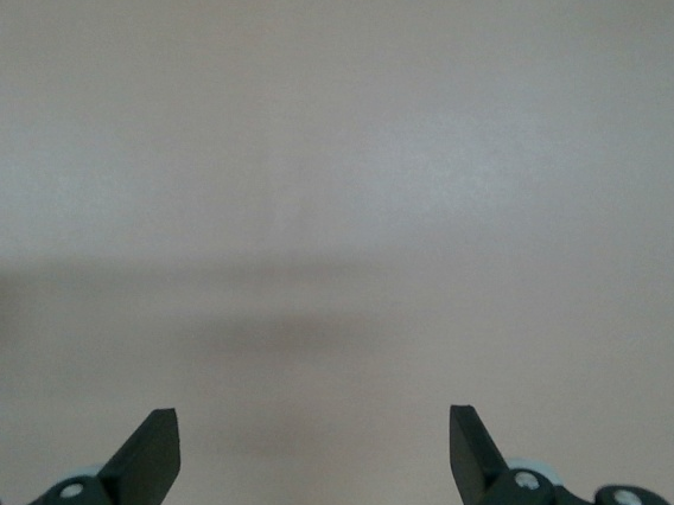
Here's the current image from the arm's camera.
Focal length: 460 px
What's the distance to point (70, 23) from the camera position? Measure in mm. ~601 millimeters
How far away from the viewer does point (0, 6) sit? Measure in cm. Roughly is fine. ~61 centimeters
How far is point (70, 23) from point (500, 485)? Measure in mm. ~724 millimeters
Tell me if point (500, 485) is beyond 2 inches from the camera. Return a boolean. True
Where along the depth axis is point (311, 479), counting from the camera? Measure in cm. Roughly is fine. ~63 centimeters
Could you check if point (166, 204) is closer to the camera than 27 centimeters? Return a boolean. False
